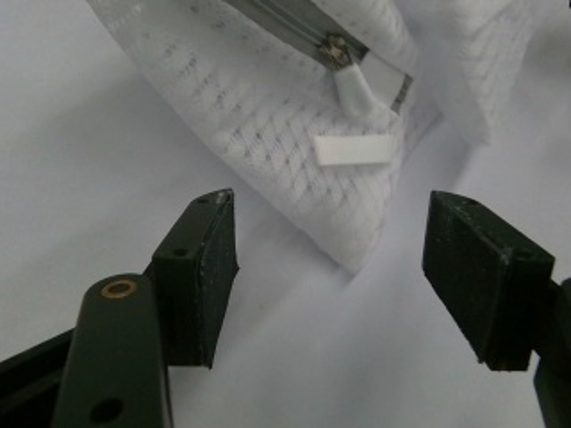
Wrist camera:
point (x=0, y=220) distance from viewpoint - 4.7 inches
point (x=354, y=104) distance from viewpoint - 5.1 inches
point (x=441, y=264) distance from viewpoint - 3.6 inches
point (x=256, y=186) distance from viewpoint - 4.9 inches
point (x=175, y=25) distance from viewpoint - 4.2 inches
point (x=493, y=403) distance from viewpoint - 5.3 inches
